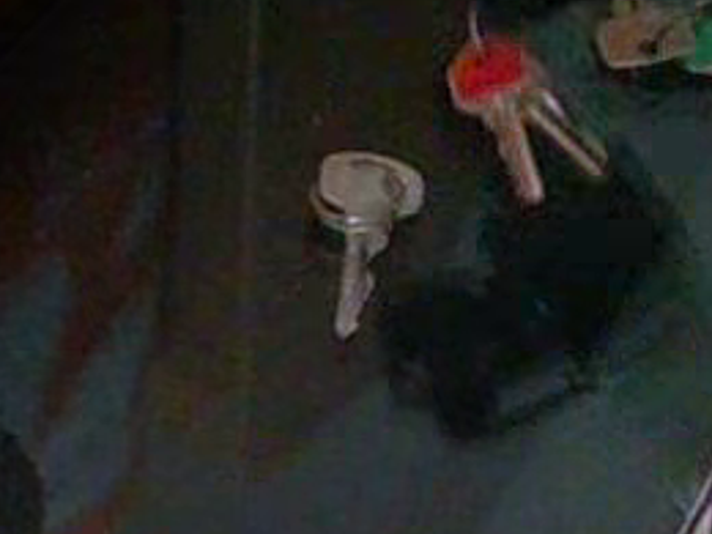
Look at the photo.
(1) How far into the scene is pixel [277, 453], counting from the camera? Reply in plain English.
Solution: In this image, the depth of pixel [277, 453] is roughly 10.1 in.
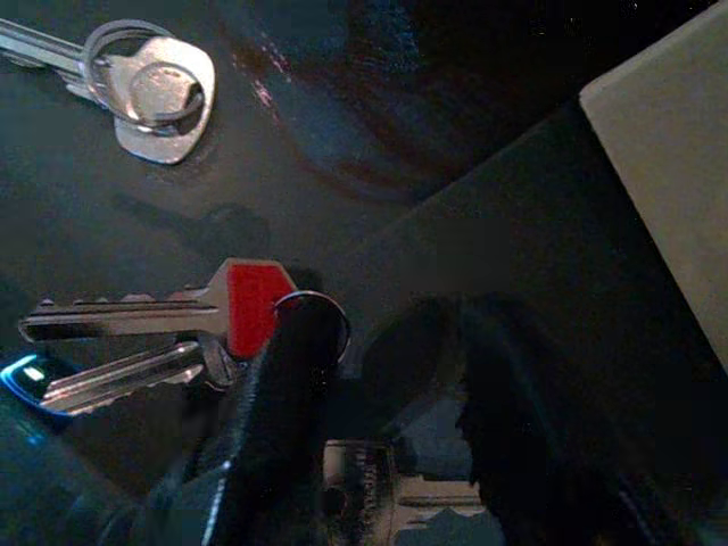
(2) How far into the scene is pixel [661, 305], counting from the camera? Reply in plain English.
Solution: In this image, the depth of pixel [661, 305] is roughly 4.7 in.
